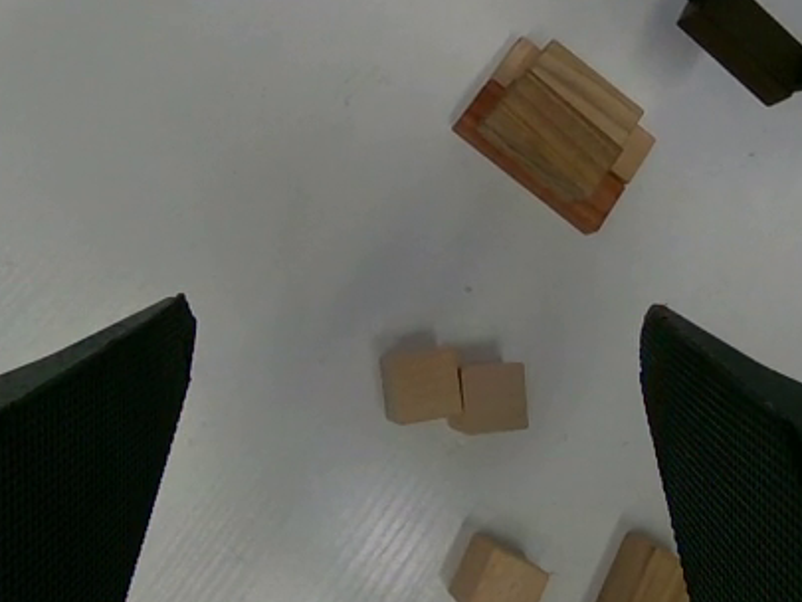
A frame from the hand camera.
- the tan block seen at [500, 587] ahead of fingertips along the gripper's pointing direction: 1.1 cm.
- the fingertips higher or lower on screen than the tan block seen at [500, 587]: Higher.
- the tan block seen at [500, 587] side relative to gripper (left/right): Right.
